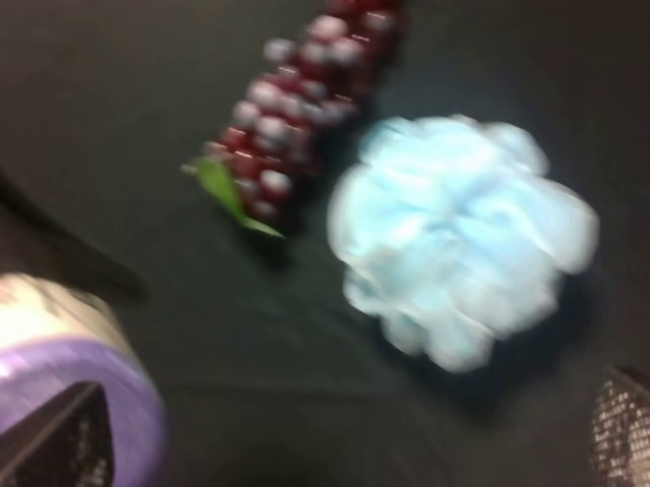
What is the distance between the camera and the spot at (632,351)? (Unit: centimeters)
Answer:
39.7 cm
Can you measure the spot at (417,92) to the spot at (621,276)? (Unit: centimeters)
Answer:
18.9 cm
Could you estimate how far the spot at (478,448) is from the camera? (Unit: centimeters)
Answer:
39.7 cm
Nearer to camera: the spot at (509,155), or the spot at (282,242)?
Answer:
the spot at (509,155)
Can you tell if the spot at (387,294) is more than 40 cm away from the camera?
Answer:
nope
